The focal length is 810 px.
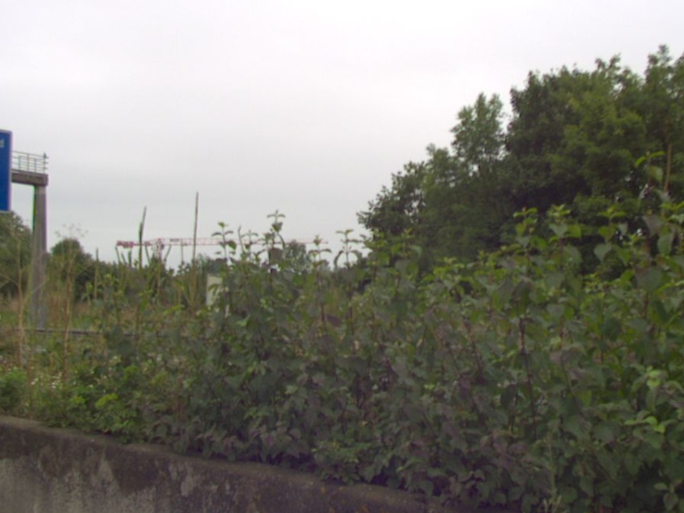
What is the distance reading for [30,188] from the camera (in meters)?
44.7

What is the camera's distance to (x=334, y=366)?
3.51 metres

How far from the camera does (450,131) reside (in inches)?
1439

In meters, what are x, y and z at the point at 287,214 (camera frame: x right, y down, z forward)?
(-0.26, -0.19, 3.87)

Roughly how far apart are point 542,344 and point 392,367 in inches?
44.1

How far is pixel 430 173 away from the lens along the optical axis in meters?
38.3

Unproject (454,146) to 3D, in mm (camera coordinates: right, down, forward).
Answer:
(4992, -4729, 36355)

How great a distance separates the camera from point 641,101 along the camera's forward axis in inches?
1280

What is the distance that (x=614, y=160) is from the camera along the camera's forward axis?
112 feet

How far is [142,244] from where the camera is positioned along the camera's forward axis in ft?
16.0

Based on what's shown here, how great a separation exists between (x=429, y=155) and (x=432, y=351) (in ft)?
116

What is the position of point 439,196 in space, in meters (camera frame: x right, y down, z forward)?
(4.28, -2.59, 36.13)

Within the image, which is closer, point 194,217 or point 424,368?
point 424,368

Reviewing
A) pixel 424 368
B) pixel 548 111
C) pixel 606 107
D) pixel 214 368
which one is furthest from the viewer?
pixel 548 111

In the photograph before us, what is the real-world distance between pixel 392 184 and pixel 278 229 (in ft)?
132

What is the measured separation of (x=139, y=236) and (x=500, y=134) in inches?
1298

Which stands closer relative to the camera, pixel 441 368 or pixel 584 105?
pixel 441 368

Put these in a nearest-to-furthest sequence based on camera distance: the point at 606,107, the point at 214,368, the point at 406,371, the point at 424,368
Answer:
the point at 424,368
the point at 406,371
the point at 214,368
the point at 606,107

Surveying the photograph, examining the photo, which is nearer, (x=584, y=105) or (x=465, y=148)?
(x=584, y=105)

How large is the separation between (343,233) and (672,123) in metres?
34.2

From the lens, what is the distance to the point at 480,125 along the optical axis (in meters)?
36.0

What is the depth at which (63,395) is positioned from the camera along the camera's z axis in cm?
576

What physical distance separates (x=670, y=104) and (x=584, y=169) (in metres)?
4.09
